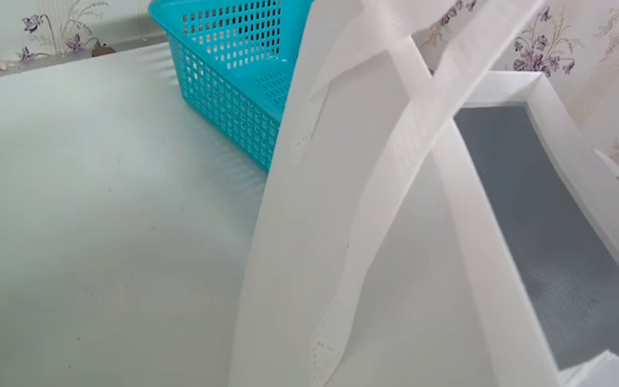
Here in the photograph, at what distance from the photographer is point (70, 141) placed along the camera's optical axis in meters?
0.485

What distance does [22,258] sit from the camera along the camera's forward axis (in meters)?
0.395

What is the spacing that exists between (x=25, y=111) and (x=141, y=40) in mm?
220

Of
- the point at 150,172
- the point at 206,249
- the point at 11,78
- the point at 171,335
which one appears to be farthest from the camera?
the point at 11,78

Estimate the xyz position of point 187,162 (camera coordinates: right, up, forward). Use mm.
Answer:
(-127, 33, 506)

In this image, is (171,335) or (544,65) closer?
(171,335)

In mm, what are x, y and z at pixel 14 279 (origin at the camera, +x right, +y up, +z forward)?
(-220, -60, 383)

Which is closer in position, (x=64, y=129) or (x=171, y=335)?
(x=171, y=335)

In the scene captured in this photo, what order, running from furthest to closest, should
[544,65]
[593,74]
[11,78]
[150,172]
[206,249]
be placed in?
[544,65], [593,74], [11,78], [150,172], [206,249]

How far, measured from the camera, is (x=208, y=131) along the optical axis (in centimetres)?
54.5

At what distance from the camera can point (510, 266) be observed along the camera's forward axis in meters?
0.079

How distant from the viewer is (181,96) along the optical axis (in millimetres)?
575

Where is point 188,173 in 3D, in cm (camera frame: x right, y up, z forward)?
(-12.3, 2.1, 49.6)

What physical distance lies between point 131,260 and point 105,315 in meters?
0.051

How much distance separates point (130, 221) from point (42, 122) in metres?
0.146

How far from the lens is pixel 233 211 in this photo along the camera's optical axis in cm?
47.7

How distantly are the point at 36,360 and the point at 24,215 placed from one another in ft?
0.416

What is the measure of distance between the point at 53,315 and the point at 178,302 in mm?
85

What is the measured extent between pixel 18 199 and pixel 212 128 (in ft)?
0.649

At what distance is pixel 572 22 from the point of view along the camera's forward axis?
26.88 inches

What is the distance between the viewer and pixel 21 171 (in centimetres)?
44.9

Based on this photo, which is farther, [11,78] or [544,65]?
[544,65]

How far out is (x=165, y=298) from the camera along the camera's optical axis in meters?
0.400
